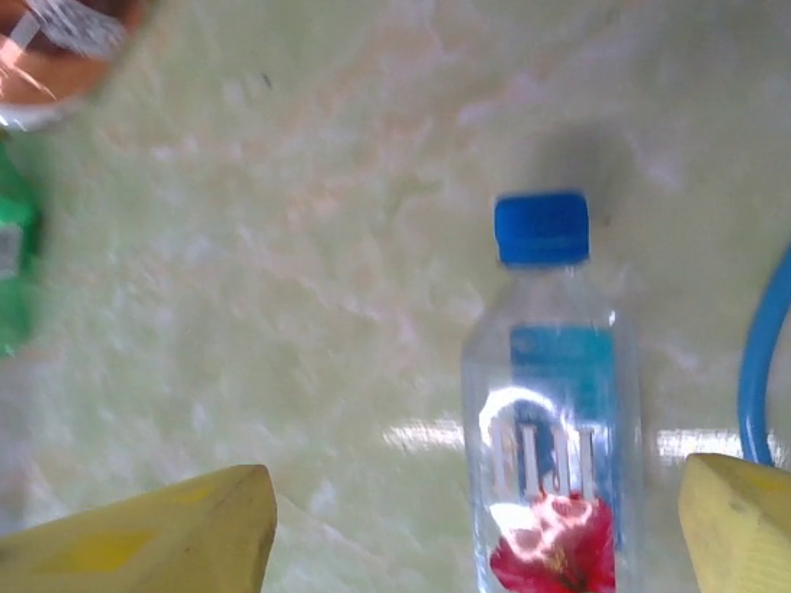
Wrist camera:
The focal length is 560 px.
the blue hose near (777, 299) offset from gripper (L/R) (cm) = 10.2 right
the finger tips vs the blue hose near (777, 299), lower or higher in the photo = lower
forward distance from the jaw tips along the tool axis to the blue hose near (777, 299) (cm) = 9.5
